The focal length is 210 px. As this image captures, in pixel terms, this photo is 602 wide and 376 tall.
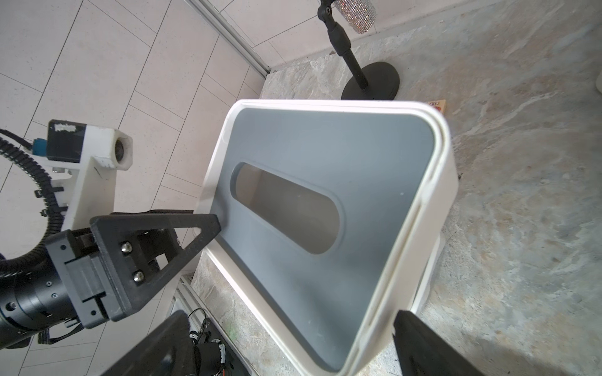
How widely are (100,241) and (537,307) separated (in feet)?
1.363

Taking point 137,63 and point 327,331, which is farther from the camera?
point 137,63

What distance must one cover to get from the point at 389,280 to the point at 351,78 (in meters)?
0.468

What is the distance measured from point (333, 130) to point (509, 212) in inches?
11.15

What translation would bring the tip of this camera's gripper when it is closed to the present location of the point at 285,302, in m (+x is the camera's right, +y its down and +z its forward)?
(-0.004, 0.007, 0.031)

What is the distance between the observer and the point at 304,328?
0.113 meters

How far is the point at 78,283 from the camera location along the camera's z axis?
154 millimetres

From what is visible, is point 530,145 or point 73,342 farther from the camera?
point 73,342

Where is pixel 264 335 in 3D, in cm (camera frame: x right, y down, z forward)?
(-5.7, 26.7, 44.3)

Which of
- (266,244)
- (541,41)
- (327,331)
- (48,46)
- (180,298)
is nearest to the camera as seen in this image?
(327,331)

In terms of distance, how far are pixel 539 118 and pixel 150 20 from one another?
798 mm

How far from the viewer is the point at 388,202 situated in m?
0.098

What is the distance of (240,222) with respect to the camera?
17.7cm

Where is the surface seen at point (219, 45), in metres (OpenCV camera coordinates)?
(-0.223, -0.448, 0.656)

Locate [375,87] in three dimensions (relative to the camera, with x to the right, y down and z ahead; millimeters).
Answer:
(165, -206, 414)

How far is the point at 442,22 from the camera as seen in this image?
380mm

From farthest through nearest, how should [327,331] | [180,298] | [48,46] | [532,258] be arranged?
[180,298]
[48,46]
[532,258]
[327,331]

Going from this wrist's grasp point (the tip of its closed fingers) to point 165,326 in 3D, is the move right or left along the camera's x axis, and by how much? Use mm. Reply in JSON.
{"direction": "left", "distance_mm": 50}

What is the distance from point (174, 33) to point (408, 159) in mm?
733

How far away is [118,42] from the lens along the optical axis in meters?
0.511

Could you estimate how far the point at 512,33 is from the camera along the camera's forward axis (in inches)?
12.04

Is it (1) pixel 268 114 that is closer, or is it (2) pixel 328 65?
(1) pixel 268 114

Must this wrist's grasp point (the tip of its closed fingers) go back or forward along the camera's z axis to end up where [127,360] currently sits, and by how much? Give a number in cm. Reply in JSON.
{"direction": "back", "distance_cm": 2.9}

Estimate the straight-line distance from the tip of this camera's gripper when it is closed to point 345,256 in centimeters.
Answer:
3.7

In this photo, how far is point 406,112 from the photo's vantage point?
9.3 centimetres

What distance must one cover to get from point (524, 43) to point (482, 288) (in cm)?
31.8

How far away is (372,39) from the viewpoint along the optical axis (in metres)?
0.470
